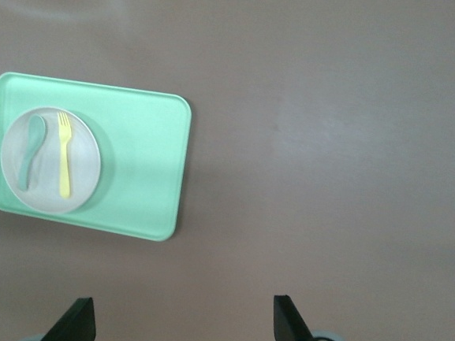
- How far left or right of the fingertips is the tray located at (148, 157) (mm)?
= 87 to the left
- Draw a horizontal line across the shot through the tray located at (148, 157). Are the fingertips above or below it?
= below
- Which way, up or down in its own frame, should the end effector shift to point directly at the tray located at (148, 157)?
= up
